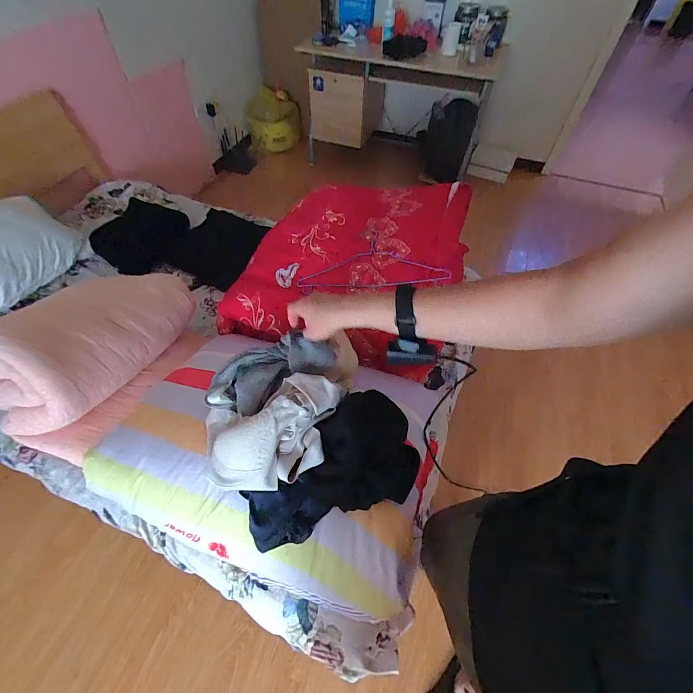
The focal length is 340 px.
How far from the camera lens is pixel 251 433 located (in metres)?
0.55

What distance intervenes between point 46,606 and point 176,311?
110.8 centimetres

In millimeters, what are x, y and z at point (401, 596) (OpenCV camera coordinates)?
(85, 389, 531)

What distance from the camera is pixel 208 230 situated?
1.47 m

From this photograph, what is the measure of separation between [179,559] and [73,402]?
468 millimetres

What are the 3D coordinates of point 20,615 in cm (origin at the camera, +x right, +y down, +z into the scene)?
(-104.2, 86.1, 109.0)

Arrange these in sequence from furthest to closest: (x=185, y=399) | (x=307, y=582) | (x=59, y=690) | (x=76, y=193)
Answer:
(x=76, y=193), (x=59, y=690), (x=185, y=399), (x=307, y=582)

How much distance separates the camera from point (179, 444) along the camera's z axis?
641 mm

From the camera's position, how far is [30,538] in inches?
49.37

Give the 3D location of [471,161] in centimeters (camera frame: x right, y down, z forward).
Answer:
(88.3, -131.4, 241.8)

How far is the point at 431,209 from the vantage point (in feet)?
3.35

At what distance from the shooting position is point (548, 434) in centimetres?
145.2

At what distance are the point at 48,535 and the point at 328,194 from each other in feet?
5.25

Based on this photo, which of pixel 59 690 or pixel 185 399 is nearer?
pixel 185 399

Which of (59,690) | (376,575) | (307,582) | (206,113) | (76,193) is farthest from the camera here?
(206,113)

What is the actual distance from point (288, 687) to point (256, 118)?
9.956 ft

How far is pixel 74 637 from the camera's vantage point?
1.08m

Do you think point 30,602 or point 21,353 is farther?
point 30,602

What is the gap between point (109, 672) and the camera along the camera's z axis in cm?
104.1

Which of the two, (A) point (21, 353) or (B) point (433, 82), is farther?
(B) point (433, 82)

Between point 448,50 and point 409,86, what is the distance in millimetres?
271

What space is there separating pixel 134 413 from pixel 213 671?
0.92m

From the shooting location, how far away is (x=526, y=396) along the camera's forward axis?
148.0 centimetres
